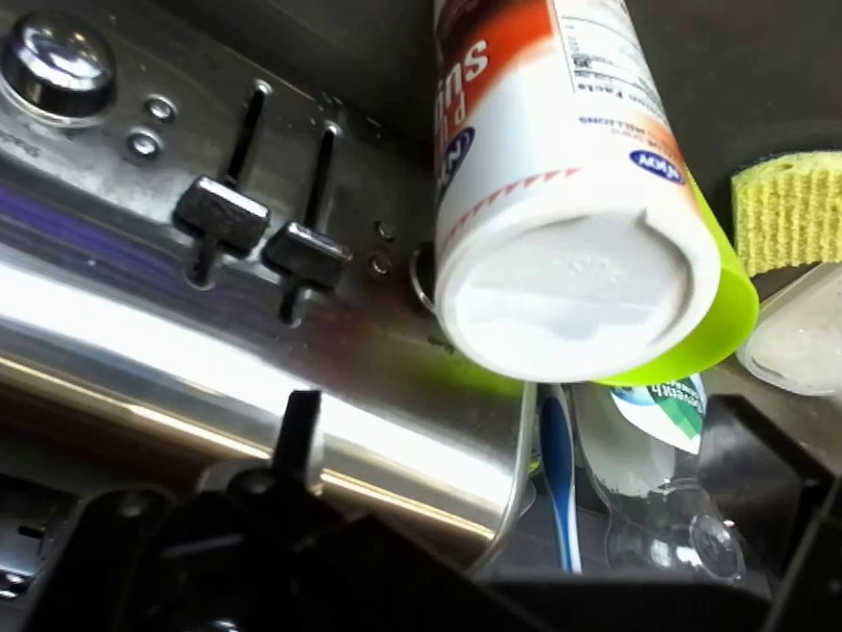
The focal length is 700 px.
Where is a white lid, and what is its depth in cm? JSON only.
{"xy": [573, 294], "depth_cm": 20.0}
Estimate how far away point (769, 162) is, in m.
0.360
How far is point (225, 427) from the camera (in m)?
0.240
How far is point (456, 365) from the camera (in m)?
0.286
